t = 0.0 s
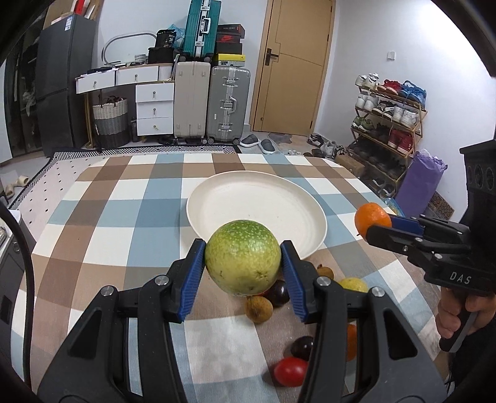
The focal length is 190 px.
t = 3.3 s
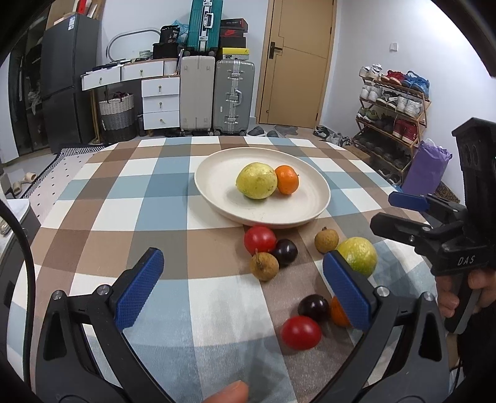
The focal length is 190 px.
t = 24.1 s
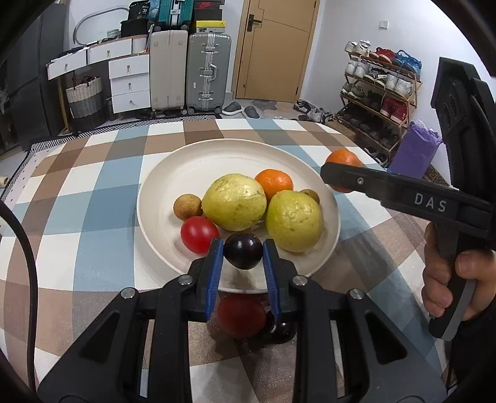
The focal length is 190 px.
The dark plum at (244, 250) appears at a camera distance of 12.1 centimeters.
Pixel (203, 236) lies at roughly 13.7 centimeters from the camera.
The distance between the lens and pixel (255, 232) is 17.5 centimeters.
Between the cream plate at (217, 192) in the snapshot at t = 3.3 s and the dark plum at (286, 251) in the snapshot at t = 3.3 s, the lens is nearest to the dark plum.
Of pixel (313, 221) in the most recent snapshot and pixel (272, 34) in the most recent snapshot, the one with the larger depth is pixel (272, 34) in the most recent snapshot.
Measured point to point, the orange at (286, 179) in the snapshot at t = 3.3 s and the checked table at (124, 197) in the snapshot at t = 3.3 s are 23.4 centimeters apart.
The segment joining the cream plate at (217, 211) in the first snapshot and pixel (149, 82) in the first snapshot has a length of 194.9 centimeters.
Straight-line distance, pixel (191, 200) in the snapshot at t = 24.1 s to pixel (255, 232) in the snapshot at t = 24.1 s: 6.6 centimeters.
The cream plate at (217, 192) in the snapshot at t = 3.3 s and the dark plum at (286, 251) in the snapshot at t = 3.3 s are 13.5 centimeters apart.
